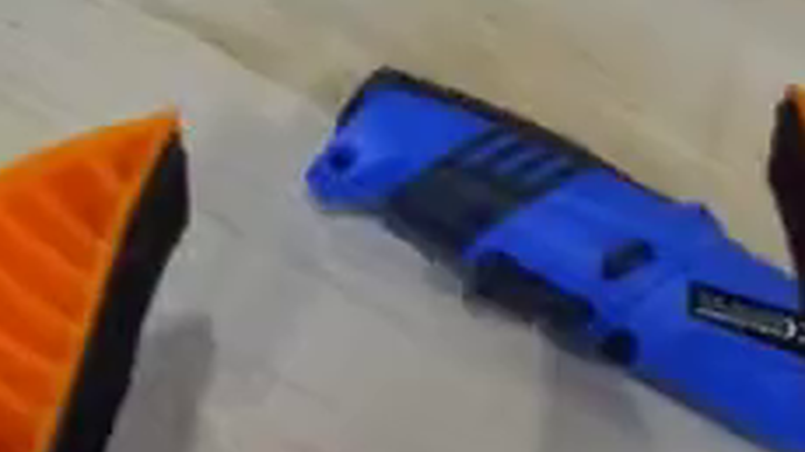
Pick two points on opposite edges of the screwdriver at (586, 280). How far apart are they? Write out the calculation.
Physical size ~ 4.9 cm
Endpoints: (557, 338), (638, 183)
Apparent size = sqrt((638 - 557)**2 + (338 - 183)**2) = 175 px
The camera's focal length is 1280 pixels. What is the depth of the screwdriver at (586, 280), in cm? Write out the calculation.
Distance = focal length * physical size / apparent size = 1280 * 4.9 / 175 = 35.8 cm
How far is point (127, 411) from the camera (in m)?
0.339
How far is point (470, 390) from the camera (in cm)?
36.8
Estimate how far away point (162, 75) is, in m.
0.376
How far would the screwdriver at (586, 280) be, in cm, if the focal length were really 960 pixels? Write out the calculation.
Distance = focal length * physical size / apparent size = 960 * 4.9 / 175 = 26.9 cm
